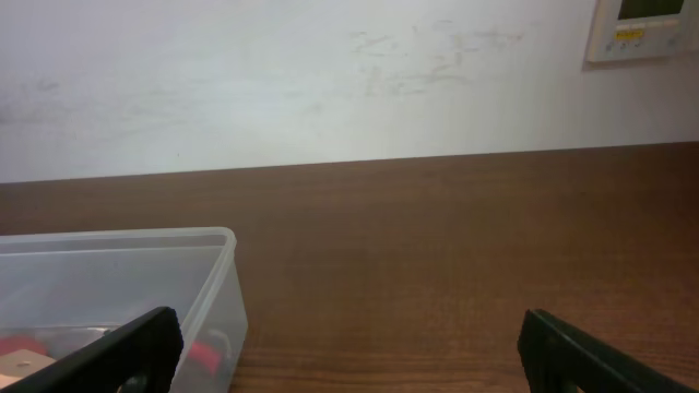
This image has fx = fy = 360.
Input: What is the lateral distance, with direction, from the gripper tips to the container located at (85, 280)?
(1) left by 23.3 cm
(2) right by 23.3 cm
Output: (1) left by 23.3 cm
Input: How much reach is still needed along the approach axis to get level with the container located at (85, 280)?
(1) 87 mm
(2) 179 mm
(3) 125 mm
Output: (2) 179 mm
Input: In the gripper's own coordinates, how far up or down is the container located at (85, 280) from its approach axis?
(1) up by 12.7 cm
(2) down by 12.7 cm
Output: (2) down by 12.7 cm
